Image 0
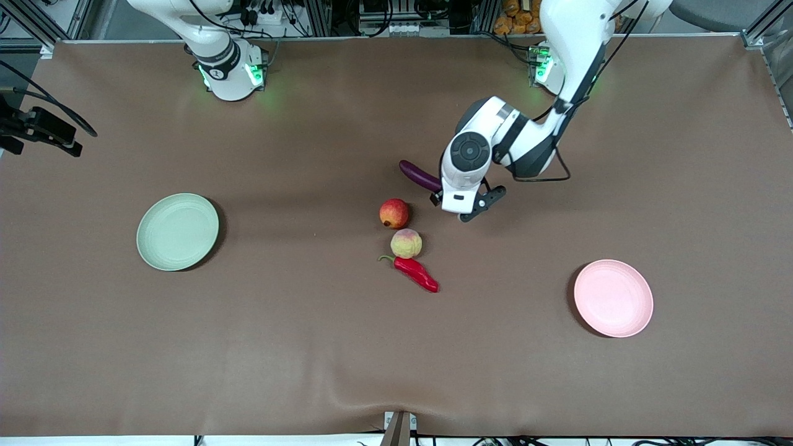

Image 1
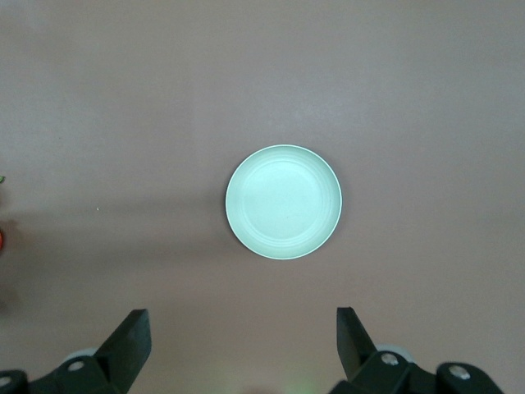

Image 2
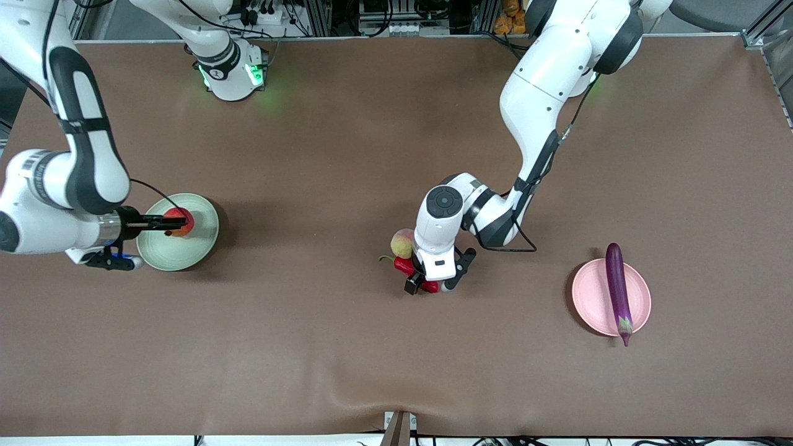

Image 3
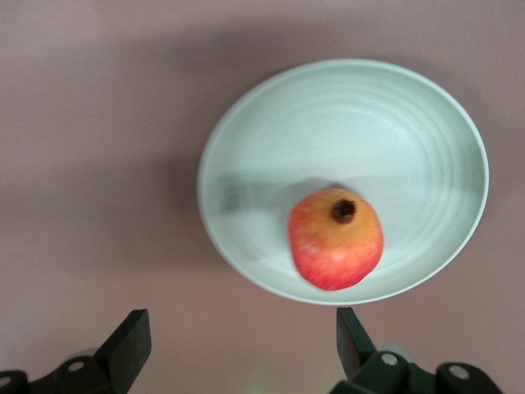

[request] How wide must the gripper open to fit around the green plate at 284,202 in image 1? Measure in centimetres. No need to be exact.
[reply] 22 centimetres
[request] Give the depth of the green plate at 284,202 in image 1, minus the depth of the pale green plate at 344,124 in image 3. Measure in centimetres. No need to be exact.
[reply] 39 centimetres
